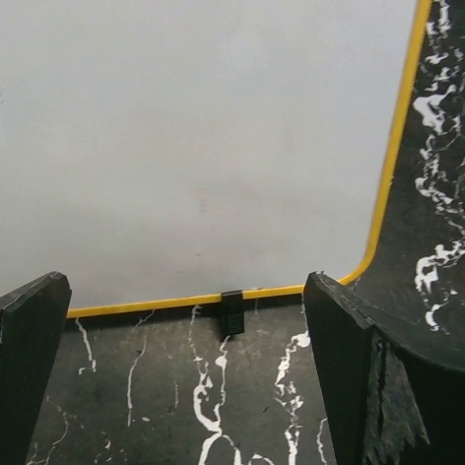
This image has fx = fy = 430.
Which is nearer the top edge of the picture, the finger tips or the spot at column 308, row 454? The finger tips are closer to the top edge than the spot at column 308, row 454.
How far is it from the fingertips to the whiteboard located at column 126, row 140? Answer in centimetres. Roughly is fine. 9 centimetres in a straight line.
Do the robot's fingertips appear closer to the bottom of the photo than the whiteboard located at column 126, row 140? Yes.
